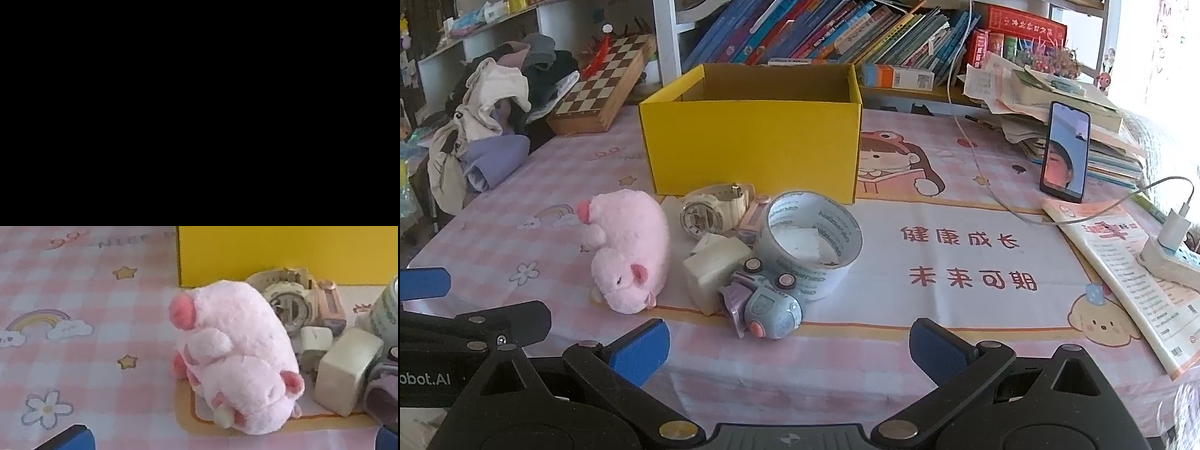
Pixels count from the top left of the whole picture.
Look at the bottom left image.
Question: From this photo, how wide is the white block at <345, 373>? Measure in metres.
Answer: 0.032 metres

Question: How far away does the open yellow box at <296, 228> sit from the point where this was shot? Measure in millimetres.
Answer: 394 millimetres

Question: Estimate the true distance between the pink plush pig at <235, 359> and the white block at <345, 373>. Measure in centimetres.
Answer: 7.6 centimetres

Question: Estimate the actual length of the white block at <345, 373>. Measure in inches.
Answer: 2.5 inches

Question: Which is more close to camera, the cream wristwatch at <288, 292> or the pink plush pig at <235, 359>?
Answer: The pink plush pig

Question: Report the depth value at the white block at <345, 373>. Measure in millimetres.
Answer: 280 millimetres

